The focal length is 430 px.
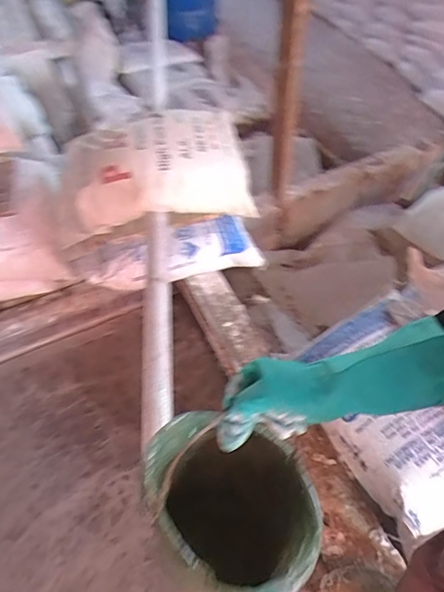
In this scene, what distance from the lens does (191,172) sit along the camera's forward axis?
1.200m

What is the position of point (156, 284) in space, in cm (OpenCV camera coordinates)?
(-15.7, -2.9, 104.9)

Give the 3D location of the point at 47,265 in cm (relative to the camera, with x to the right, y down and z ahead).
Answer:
(-53.9, -9.3, 134.0)

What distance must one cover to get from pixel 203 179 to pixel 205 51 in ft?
5.669

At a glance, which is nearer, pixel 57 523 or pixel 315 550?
pixel 315 550

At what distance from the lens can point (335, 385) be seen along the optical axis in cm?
43.8

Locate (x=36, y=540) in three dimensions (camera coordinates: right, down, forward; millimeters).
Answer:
(-547, 721, 1281)

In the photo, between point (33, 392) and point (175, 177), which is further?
point (33, 392)

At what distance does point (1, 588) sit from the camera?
1219 mm

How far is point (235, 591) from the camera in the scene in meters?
0.473

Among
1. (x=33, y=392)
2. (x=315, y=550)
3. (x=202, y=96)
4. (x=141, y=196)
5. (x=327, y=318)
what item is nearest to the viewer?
(x=315, y=550)

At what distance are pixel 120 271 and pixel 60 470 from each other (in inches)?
25.93

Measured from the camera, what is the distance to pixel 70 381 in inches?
61.13

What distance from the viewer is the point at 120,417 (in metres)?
1.481

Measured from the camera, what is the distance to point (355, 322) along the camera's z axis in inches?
48.16

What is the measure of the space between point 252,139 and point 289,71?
0.974 m

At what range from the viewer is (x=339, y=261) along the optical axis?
70.84 inches

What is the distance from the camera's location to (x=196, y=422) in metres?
0.682

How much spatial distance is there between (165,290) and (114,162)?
37.7cm

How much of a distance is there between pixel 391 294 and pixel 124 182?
0.832 meters

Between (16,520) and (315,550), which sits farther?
(16,520)

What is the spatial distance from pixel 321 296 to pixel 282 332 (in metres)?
0.224

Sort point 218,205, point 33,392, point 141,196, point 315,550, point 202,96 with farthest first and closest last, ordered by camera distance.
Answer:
point 202,96 → point 33,392 → point 218,205 → point 141,196 → point 315,550
